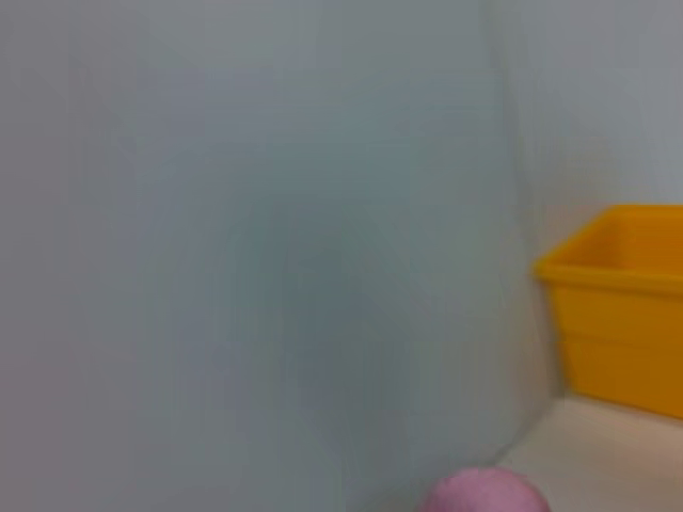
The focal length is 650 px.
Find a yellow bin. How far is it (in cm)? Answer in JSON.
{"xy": [613, 280], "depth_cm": 44.6}
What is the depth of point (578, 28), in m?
0.52
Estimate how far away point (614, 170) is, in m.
0.58
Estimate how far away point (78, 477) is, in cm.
27.2
